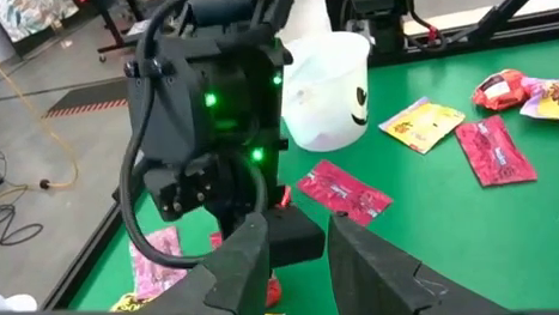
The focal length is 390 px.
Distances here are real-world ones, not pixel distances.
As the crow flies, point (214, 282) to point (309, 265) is 34.6 centimeters.
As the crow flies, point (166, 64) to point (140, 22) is 474.7 centimeters.
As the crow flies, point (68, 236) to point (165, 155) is 206.8 centimeters.
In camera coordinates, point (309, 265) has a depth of 39.9 centimeters.
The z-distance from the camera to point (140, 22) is 444.8 centimeters.
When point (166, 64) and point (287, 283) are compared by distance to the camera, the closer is point (166, 64).
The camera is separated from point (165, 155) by 25.7 centimeters.
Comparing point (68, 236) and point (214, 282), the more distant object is point (68, 236).
